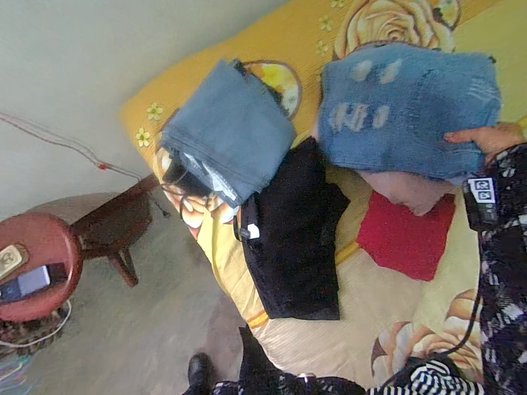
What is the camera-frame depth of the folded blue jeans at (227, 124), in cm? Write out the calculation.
Opposite edges: (190, 96), (277, 171)
True span across the line of sight ~ 24.4 cm
Span in pixels = sqrt((277 - 190)**2 + (171 - 96)**2) = 115 px
Focal length ~ 230 px
Depth = focal length * true span / span in pixels = 230 * 24.4 / 115 = 48.8 cm
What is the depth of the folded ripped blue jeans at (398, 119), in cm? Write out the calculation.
Opposite edges: (318, 111), (501, 111)
True span across the line of sight ~ 33.8 cm
Span in pixels = 501 - 318 = 183 px
Depth = focal length * true span / span in pixels = 230 * 33.8 / 183 = 42.5 cm
